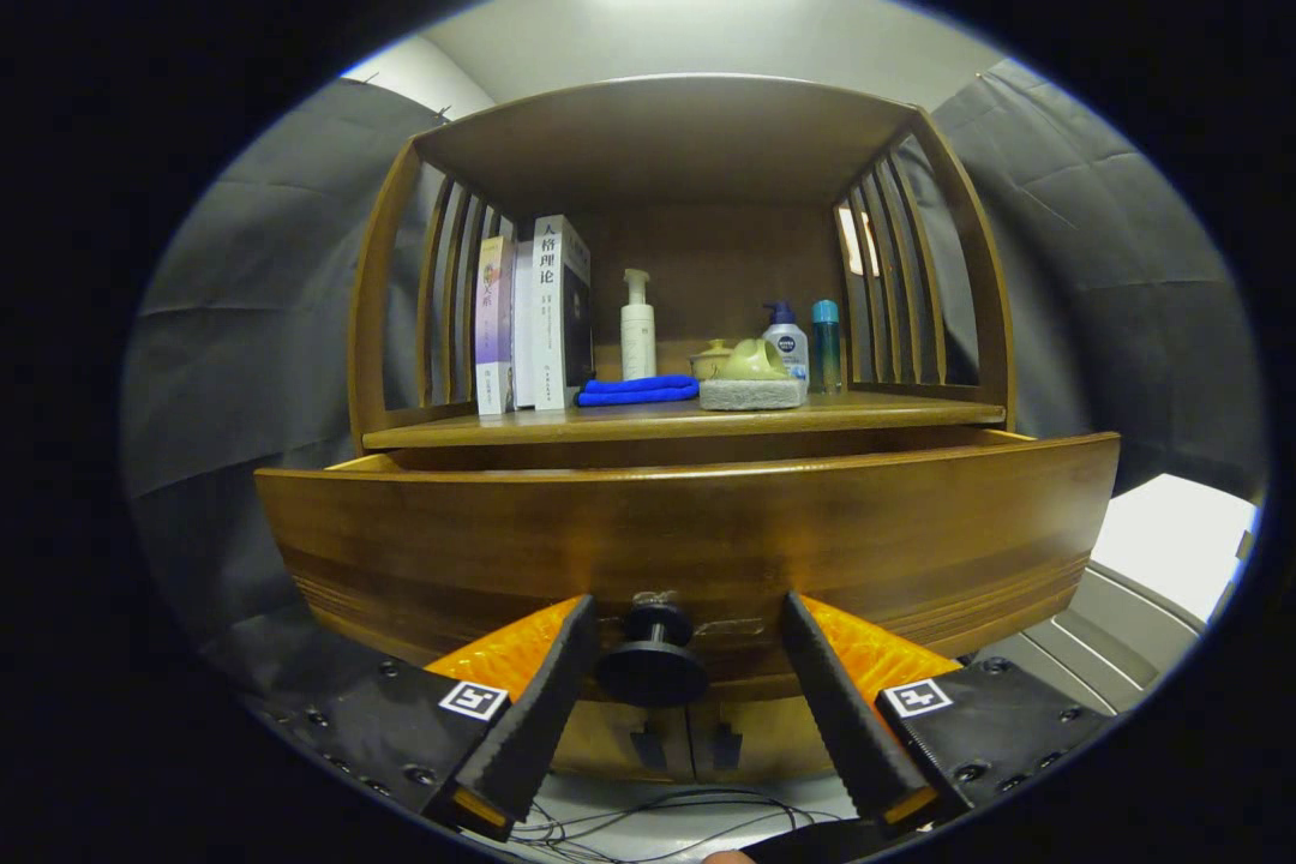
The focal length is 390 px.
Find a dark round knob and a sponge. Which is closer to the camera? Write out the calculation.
Dark round knob: at (652, 673), depth: about 11.2 cm
Sponge: at (726, 394), depth: about 26.9 cm
Compare the depths: 11.2 < 26.9
Answer: dark round knob
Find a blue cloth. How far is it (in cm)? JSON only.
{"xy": [667, 394], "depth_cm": 42.6}
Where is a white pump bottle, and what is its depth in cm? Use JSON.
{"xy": [635, 313], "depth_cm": 46.5}
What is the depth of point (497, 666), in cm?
8.4
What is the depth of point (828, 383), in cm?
50.1
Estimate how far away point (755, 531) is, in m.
0.14
